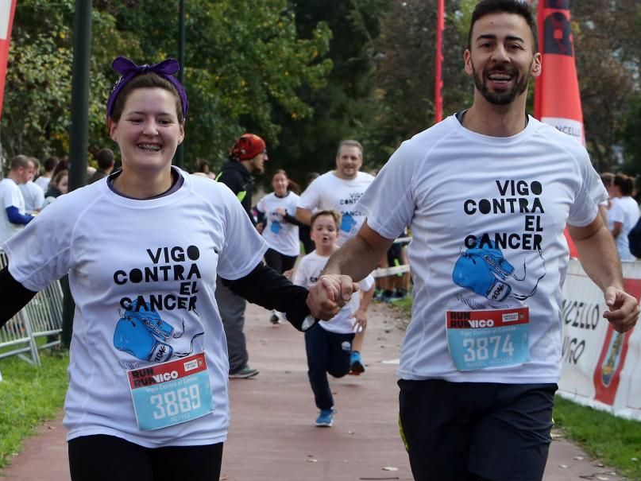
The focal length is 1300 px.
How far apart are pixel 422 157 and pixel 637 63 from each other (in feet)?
164

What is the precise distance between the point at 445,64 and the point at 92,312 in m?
38.9

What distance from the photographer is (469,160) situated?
15.1ft

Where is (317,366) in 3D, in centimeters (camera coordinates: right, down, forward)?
(-2, 95, 971)

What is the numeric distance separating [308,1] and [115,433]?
60.2 meters

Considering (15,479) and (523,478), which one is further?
(15,479)

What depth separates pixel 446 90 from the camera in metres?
41.7

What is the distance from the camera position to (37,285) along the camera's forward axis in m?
4.27

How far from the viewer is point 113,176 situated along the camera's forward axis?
435cm

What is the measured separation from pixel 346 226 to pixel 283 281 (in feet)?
30.6

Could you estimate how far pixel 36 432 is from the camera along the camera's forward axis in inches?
355

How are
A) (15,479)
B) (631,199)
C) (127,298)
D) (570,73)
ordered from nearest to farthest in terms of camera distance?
(127,298) → (15,479) → (570,73) → (631,199)

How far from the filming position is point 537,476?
14.3 feet

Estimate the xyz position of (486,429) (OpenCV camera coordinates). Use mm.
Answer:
(563, 641, 4405)

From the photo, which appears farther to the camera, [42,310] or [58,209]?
[42,310]

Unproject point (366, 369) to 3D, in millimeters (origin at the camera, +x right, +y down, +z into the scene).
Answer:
(475, 1327, 13376)

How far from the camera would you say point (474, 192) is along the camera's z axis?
4.53 metres

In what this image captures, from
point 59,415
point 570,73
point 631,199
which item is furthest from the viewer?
point 631,199

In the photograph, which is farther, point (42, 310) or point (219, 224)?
point (42, 310)

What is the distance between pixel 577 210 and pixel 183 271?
1.65 m

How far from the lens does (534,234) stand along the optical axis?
4.53m

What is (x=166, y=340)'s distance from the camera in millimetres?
4111

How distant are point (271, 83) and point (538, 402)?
39898 millimetres
